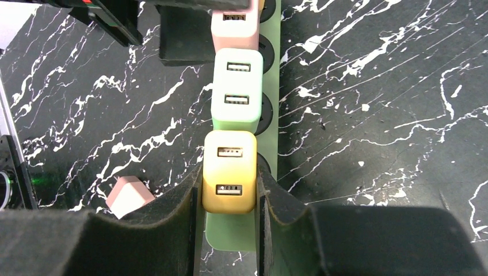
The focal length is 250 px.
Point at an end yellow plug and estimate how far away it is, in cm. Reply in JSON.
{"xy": [229, 171], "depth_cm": 11.8}
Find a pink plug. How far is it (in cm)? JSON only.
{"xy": [233, 26], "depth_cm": 12.7}
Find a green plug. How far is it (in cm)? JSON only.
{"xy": [236, 88], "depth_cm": 12.2}
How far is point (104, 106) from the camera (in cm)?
34.9
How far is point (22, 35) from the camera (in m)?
0.462
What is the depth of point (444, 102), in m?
0.193
